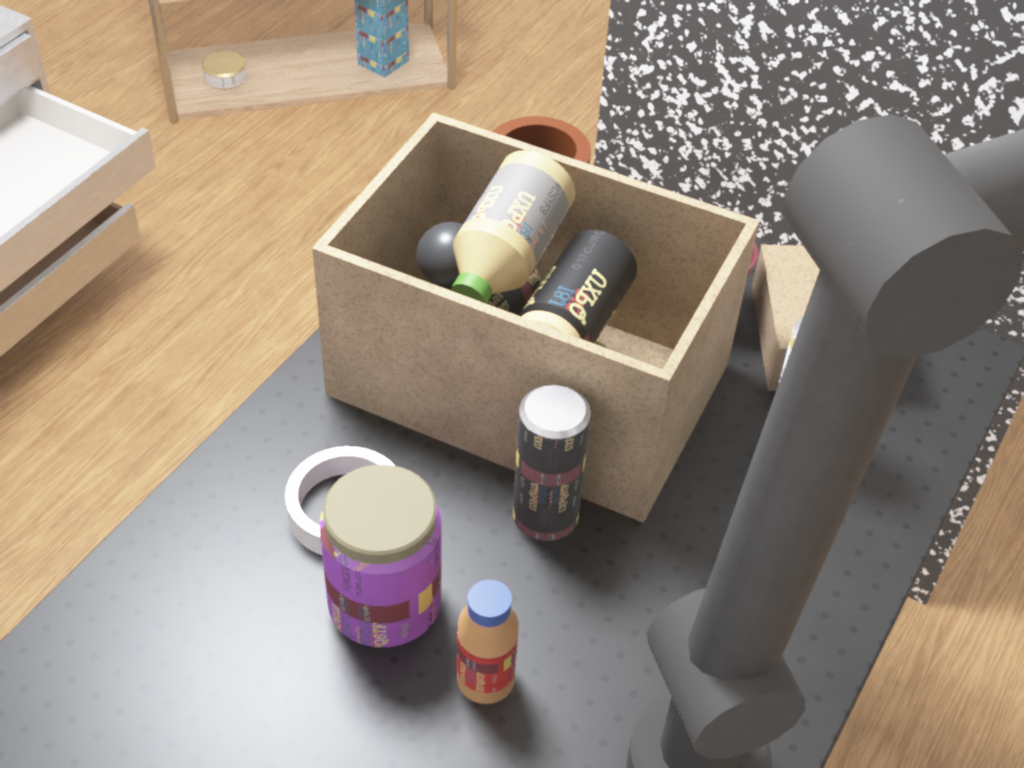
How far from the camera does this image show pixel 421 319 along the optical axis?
1077 mm

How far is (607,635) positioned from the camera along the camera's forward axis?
104.9 centimetres

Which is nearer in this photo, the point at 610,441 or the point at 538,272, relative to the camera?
the point at 610,441

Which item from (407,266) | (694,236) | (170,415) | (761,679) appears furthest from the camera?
(170,415)

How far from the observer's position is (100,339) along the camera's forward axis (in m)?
2.225

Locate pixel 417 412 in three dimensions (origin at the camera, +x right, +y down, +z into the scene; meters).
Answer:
(-0.079, 0.024, 1.161)

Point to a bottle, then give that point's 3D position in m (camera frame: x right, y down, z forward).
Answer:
[511, 225], at (0.000, -0.125, 1.087)

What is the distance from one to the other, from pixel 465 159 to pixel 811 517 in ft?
1.951

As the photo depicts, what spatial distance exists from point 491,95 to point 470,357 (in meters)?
1.720

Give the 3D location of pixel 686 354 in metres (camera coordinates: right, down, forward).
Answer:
(0.130, -0.022, 1.026)

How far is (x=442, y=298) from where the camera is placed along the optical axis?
1.049 m

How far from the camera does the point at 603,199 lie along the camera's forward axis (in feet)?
3.841

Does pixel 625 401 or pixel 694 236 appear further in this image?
pixel 694 236

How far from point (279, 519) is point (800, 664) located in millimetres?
422

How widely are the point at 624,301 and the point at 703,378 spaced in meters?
0.132

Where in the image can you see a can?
(550, 461)

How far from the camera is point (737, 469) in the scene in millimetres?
1164

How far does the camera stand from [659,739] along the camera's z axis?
37.52 inches

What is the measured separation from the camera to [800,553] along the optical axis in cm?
73.9
